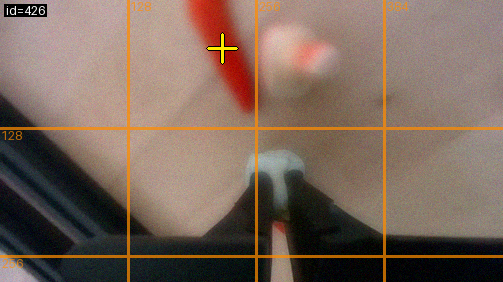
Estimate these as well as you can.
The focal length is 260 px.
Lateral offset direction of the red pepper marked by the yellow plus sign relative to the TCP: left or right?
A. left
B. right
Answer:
A.
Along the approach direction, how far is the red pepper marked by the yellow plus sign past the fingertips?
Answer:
15 mm
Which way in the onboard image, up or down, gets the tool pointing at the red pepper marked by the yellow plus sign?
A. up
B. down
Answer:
A.
